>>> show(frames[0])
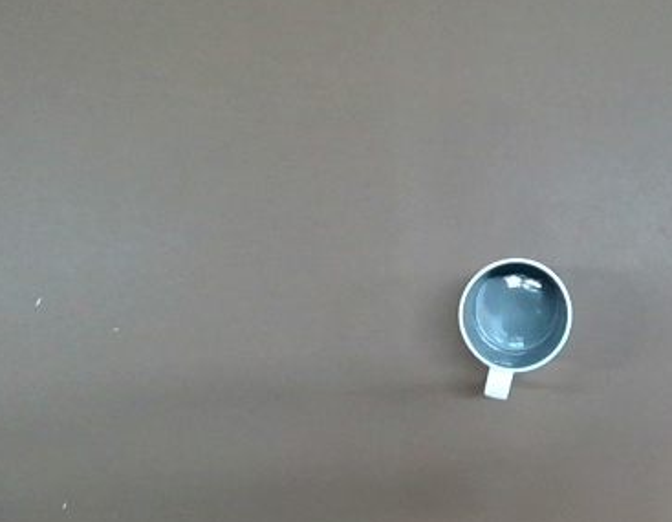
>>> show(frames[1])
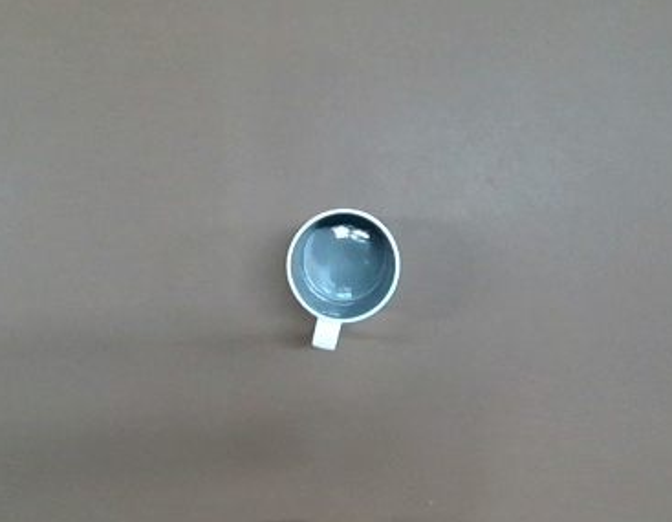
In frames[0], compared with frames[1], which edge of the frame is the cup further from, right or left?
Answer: left
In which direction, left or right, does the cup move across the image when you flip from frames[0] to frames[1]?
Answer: left
